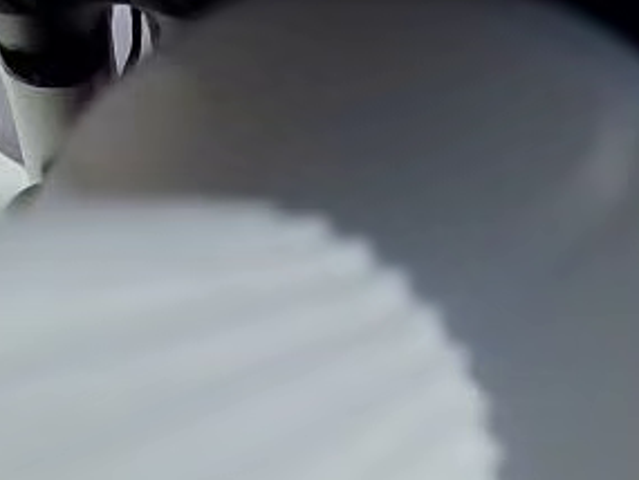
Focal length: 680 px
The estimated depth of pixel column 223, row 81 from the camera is 2.4 inches.
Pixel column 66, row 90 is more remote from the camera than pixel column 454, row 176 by 1.6 inches.
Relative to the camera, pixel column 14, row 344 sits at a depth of 2.0 inches.
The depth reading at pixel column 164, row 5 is 2.7 inches.
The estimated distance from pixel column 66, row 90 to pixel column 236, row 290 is 2.1 inches.
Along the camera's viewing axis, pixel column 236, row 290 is 2.2 inches out.
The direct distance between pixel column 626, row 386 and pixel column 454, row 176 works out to 0.9 inches.
